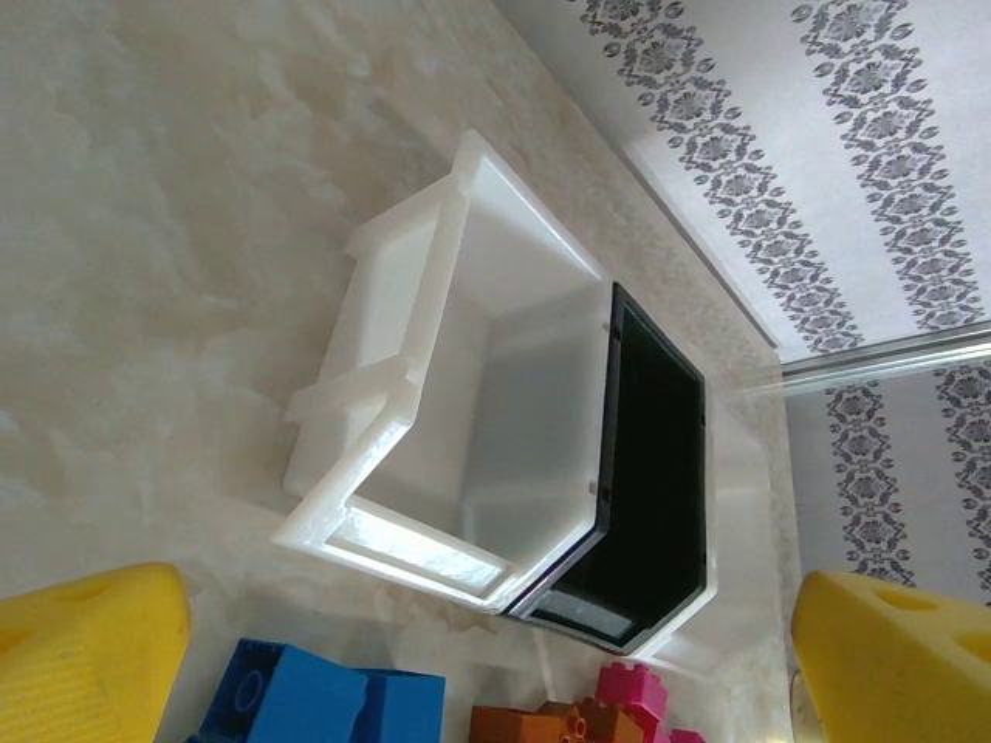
[request] Ignoring horizontal offset, is the white bin located at [442, 472] down or up from the blue lego located at [281, 695] in the frame? Answer in JSON.
[reply] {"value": "up"}
[request] The blue lego located at [281, 695]: which way does the white bin located at [442, 472] have to move to get there, right or left? Answer in JSON.
[reply] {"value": "left"}
[request] Versus the white bin located at [442, 472], is the blue lego located at [281, 695] closer or farther in camera depth? Answer in JSON.
[reply] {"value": "closer"}
